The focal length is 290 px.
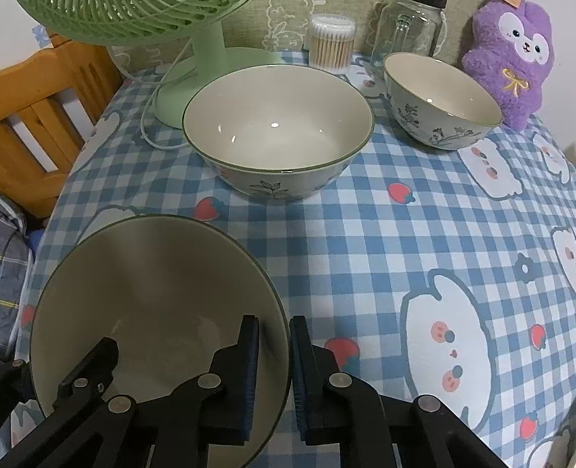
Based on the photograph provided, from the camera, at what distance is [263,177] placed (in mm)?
154

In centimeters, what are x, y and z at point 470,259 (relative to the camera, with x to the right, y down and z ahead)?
(15.1, 1.8, 20.4)

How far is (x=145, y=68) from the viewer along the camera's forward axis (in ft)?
1.172

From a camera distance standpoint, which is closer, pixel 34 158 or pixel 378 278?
pixel 378 278

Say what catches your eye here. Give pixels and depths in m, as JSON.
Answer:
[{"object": "desk", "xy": [391, 249], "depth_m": 0.206}]

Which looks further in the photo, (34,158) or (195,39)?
(34,158)

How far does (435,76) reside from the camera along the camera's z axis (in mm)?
251

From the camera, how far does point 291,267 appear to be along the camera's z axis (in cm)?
19.7

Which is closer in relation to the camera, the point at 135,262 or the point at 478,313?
the point at 135,262

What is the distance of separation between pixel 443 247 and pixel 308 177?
0.131 meters

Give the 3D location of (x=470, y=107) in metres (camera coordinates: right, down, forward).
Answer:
(0.196, -0.137, 0.241)

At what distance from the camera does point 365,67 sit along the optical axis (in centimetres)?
34.3

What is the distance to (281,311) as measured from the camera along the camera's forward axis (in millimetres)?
106

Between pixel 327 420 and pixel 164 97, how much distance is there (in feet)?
1.080

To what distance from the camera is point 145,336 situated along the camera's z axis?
138 millimetres

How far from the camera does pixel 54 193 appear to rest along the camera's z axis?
0.534 metres

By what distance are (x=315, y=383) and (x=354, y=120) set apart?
17.5 centimetres

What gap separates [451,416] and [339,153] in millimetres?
188
